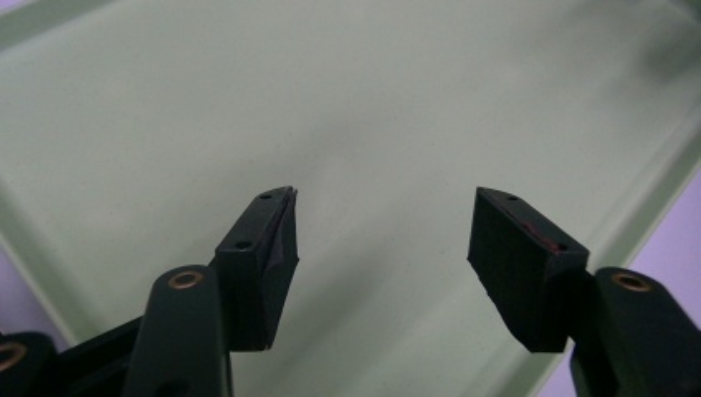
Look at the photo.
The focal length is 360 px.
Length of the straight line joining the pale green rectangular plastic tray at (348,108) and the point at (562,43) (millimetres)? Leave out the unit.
187

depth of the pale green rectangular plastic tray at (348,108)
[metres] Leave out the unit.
0.221

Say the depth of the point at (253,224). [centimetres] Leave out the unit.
8.4

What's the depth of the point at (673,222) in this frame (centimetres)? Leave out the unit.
23.8

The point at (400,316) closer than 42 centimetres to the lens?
yep

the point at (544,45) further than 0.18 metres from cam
yep

